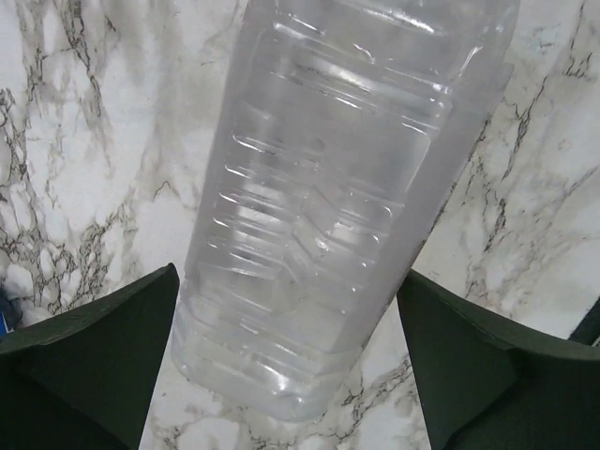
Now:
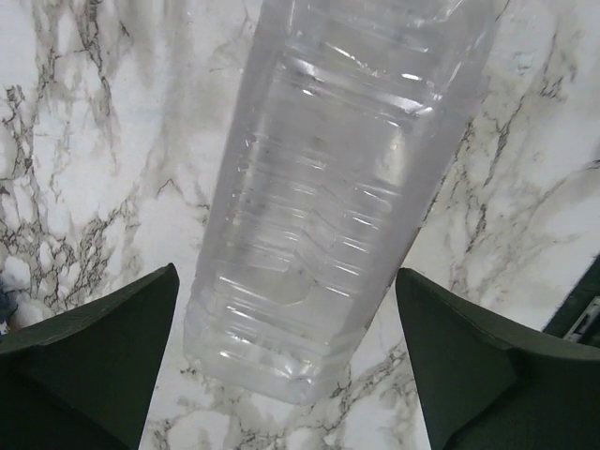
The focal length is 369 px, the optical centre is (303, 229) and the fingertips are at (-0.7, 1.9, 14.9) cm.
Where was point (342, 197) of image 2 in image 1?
[336, 201]
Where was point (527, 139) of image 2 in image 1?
[551, 125]
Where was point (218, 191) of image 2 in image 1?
[205, 193]
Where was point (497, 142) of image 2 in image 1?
[517, 129]
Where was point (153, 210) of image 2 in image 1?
[150, 214]
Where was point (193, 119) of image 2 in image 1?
[186, 117]
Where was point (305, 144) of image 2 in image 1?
[295, 141]
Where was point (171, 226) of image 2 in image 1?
[168, 230]
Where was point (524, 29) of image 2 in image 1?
[546, 2]
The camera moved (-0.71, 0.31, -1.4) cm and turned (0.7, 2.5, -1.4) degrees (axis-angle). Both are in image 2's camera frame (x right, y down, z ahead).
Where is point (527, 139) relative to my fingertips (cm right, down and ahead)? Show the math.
In image 1: (551, 125)
Lens distortion: small
Without the rotation = (551, 125) rotated by (-0.7, -2.5, 1.4) degrees = (530, 138)
Parallax in x = 530 - 527 = 3 px, too small to triangulate
Depth by eye ≈ 18.7 cm
Right of the camera ≈ 11.5 cm
Down from the camera ≈ -4.6 cm
Offset = (right, down, depth) - fingertips = (11.5, -4.6, 18.7) - (-0.7, 1.9, 14.9) = (12.2, -6.5, 3.8) cm
Between the fingers? no
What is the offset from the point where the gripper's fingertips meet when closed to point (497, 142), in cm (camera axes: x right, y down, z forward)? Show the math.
In image 1: (517, 129)
Lens distortion: small
Without the rotation = (517, 129) rotated by (-0.7, -2.5, 1.4) degrees = (498, 141)
Parallax in x = 498 - 497 = 1 px, too small to triangulate
Depth by eye ≈ 19.0 cm
Right of the camera ≈ 10.1 cm
Down from the camera ≈ -4.6 cm
Offset = (right, down, depth) - fingertips = (10.1, -4.6, 19.0) - (-0.7, 1.9, 14.9) = (10.8, -6.5, 4.1) cm
Between the fingers? no
